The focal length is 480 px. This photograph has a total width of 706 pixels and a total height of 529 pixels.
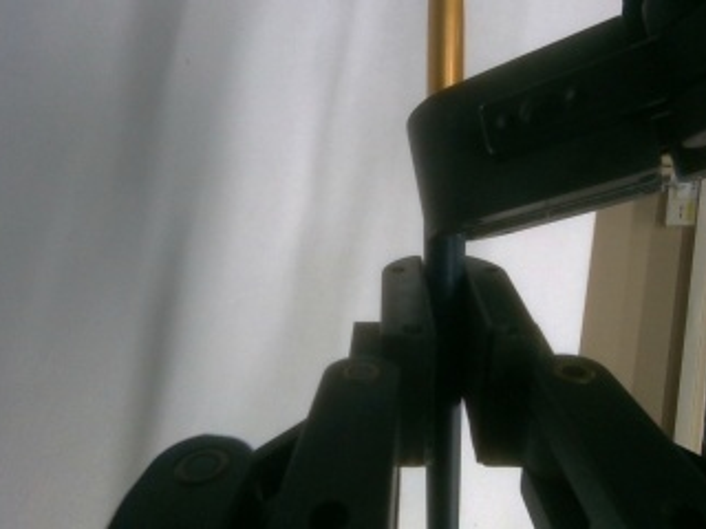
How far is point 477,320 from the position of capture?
0.08m

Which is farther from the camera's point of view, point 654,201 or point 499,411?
point 654,201

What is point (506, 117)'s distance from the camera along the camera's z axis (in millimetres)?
65

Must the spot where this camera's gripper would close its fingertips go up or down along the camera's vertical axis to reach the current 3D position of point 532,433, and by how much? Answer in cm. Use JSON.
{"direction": "down", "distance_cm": 1.9}

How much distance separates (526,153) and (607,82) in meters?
0.01

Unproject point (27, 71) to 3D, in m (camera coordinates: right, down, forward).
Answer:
(-0.065, -0.039, 0.102)

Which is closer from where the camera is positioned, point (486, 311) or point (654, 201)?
point (486, 311)

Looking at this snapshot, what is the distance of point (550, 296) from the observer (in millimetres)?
359

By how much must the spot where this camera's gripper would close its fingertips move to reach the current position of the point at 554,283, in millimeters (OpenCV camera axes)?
(139, 8, 250)

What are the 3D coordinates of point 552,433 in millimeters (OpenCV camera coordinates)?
(25, 21, 59)

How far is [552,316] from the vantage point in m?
0.37

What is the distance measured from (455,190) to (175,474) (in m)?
0.05

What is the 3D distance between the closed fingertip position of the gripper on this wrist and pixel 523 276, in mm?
221

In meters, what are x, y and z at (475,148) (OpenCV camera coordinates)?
(0.018, -0.017, 0.069)

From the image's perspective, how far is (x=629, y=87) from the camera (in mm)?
58

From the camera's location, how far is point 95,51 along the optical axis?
11.0 centimetres

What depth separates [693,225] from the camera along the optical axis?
1.24 m

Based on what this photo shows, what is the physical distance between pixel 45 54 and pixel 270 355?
0.10m

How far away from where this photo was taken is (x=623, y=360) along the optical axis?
1330 mm

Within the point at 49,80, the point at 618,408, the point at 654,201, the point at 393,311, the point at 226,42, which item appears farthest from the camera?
the point at 654,201

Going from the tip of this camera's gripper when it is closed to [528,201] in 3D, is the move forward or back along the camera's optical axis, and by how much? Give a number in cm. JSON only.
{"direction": "back", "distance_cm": 4.4}

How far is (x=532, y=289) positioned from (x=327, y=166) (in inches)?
8.55

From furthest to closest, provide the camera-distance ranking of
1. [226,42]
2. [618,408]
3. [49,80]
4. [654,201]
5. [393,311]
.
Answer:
[654,201] > [226,42] > [49,80] > [393,311] > [618,408]

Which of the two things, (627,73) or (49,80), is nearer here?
(627,73)

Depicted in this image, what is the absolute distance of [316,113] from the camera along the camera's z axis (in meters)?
0.16

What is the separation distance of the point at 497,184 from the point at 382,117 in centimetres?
12.1

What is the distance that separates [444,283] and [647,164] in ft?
0.13
